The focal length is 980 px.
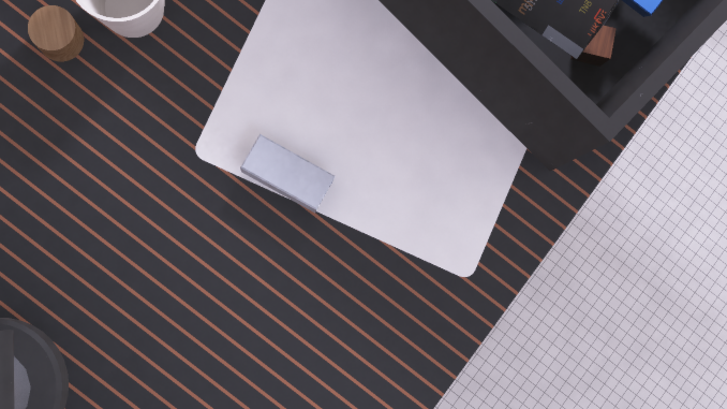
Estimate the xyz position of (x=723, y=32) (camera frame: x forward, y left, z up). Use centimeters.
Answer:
(171.9, -63.8, 30.4)

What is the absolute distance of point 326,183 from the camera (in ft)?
2.886

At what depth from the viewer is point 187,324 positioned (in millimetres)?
887

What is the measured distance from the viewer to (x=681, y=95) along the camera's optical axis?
1700mm

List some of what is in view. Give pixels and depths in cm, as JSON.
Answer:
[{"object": "cylinder", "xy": [56, 33], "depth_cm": 86.4}, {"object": "block", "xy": [286, 173], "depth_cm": 87.7}]

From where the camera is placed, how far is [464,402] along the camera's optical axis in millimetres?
1611

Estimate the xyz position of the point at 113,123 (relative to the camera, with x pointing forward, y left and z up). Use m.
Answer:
(0.900, 0.230, 0.074)

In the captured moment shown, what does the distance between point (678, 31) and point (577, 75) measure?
0.108 metres

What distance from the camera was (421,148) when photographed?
0.922 m

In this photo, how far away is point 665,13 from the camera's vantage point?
0.955m

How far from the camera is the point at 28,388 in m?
0.828

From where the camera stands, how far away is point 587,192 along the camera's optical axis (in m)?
0.933
